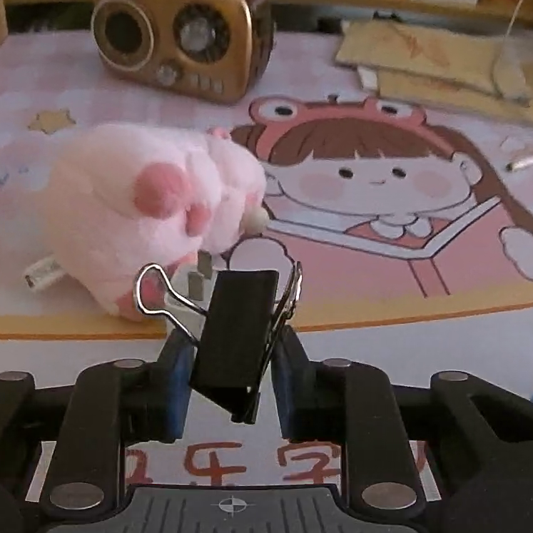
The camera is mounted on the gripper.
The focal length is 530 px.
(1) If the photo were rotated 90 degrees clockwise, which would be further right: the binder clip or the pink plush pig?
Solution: the pink plush pig
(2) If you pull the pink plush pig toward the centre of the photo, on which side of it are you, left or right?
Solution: right
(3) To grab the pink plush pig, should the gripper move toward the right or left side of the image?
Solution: left
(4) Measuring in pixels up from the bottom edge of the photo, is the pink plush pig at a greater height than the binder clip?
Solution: yes
